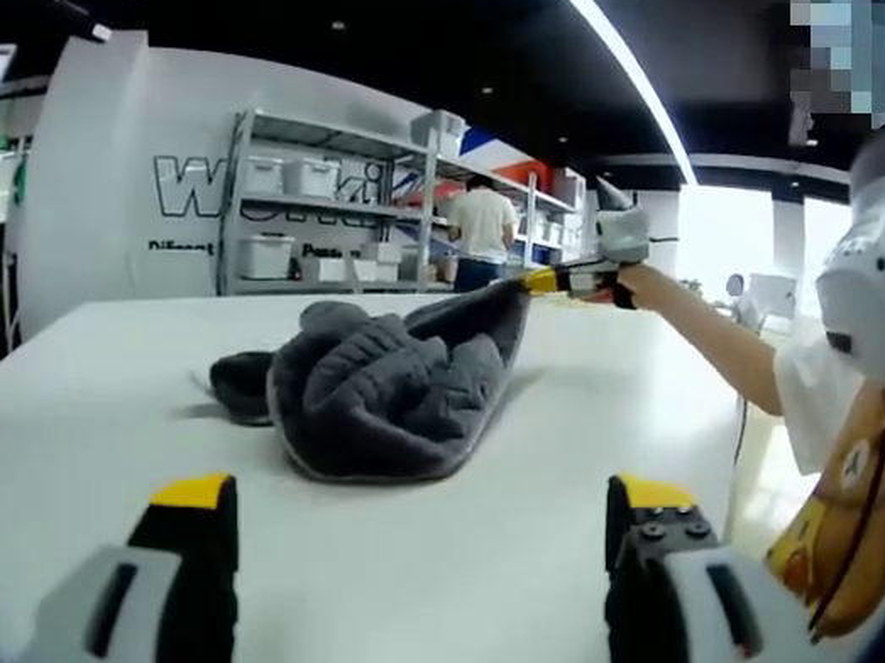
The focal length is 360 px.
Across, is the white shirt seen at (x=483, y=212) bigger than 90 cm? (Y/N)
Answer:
N
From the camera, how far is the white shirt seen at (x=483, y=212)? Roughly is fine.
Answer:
approximately 253 cm
